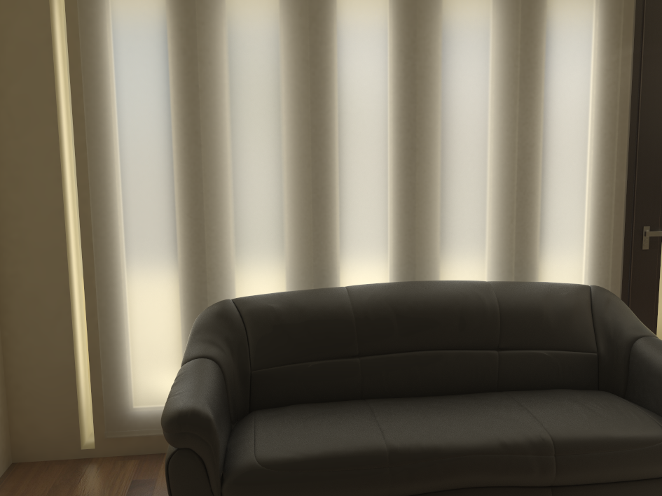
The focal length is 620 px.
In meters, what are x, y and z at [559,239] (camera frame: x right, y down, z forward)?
(1.25, -0.05, 3.40)

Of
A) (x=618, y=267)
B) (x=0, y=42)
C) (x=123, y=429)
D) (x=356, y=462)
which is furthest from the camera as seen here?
(x=618, y=267)

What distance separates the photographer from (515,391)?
292 centimetres

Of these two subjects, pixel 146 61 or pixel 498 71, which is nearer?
pixel 146 61

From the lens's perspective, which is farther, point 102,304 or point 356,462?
point 102,304

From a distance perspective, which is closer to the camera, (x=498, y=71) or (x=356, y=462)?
(x=356, y=462)

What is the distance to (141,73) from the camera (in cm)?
302

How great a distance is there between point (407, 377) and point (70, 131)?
212 centimetres

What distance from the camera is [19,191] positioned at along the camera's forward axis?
3046 millimetres

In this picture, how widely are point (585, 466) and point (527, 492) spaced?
25cm

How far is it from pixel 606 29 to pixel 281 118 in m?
1.77

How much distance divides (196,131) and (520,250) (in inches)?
71.8

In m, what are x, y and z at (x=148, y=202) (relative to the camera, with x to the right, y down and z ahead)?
(-0.92, -0.23, 3.11)

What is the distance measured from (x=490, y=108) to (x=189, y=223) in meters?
1.67

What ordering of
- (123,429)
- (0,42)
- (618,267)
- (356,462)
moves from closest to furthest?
(356,462) → (0,42) → (123,429) → (618,267)

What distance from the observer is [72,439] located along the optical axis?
10.6 feet

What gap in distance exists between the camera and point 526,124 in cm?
329

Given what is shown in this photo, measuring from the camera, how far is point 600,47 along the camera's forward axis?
3281mm

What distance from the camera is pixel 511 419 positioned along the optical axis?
255cm

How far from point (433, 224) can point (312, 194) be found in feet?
2.20

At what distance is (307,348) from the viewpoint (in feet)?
9.40

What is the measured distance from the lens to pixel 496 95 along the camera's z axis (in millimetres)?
3247

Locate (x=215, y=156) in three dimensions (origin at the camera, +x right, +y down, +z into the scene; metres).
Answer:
(-0.58, -0.46, 3.12)
